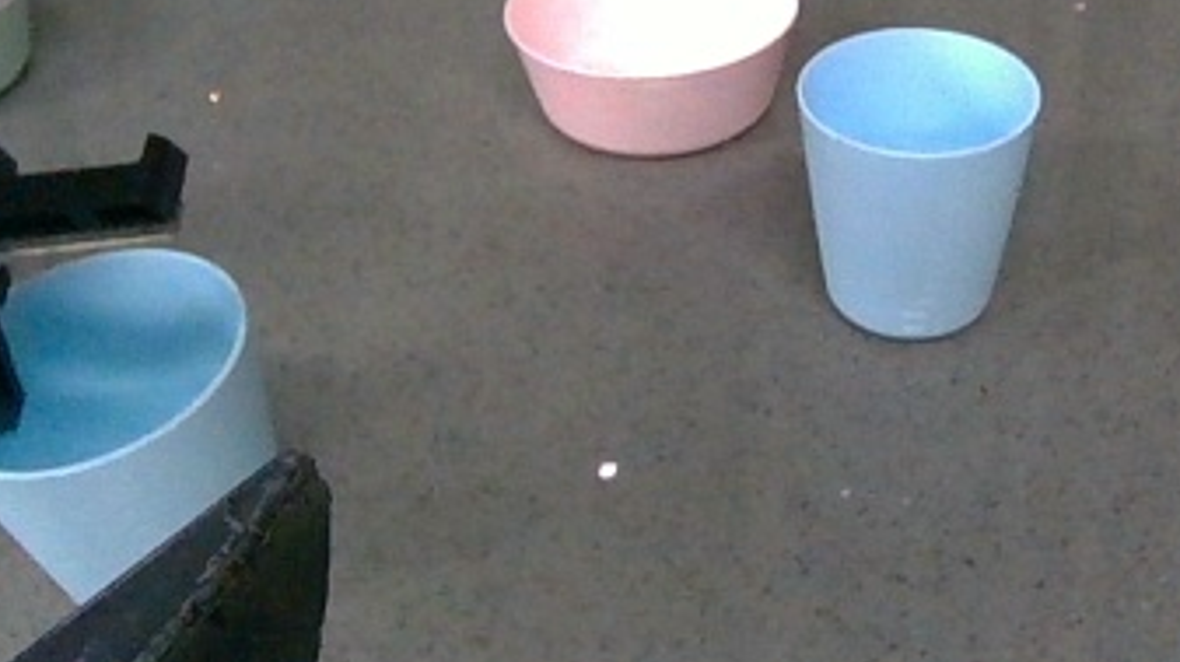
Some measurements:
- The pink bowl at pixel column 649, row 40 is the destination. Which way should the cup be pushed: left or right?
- Left
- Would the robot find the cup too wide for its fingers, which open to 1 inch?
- Yes
